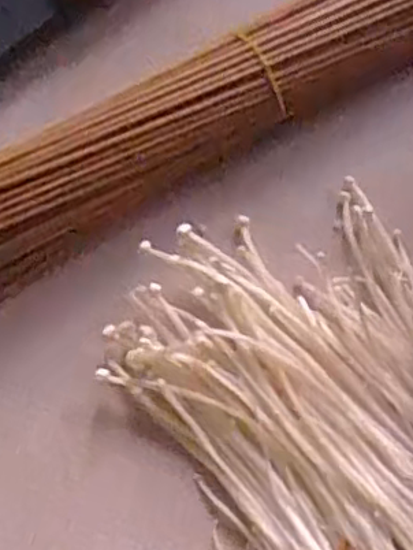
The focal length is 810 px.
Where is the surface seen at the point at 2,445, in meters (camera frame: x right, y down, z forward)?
(-0.074, 0.063, 0.308)

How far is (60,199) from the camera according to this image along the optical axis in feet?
1.02

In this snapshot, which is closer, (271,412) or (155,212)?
(271,412)

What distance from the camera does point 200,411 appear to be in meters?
0.29

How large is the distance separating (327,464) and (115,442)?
0.08 meters

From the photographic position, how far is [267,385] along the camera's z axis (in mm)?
289

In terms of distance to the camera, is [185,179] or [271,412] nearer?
[271,412]

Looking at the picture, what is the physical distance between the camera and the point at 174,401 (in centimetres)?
29.5

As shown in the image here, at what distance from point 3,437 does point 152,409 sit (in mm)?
57

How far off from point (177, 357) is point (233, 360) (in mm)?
20

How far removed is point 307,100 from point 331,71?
15 millimetres

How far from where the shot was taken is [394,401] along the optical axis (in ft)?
0.94

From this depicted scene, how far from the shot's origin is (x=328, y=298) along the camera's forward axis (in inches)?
12.08

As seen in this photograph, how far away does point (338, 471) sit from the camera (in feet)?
0.91

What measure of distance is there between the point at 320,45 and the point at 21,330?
162 mm

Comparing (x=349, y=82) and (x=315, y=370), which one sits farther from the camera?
(x=349, y=82)

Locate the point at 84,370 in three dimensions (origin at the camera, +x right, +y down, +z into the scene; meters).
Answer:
(-0.045, 0.036, 0.311)

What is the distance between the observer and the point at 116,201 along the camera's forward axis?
0.31 m

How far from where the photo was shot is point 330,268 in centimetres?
31.2

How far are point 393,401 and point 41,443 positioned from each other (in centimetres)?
13.0

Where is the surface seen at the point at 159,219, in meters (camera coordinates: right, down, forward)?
(-0.017, -0.021, 0.314)
